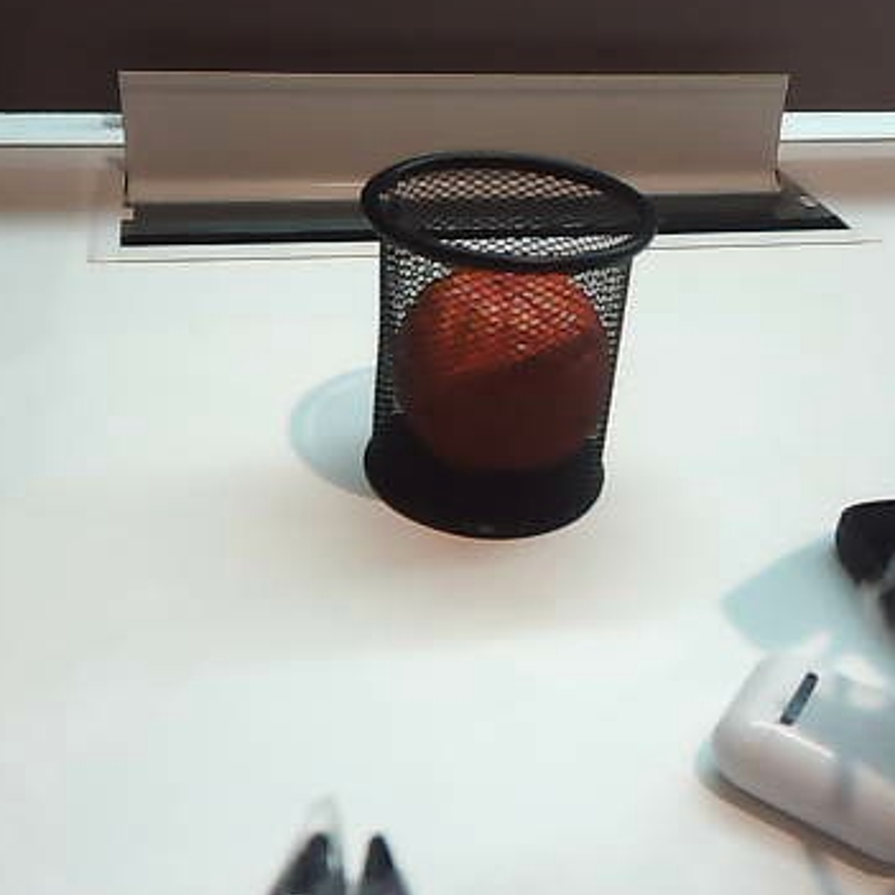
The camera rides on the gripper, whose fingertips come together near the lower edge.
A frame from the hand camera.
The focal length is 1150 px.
How far must the fingertips go to be at the case, in cm? Return JSON. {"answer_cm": 20.8}
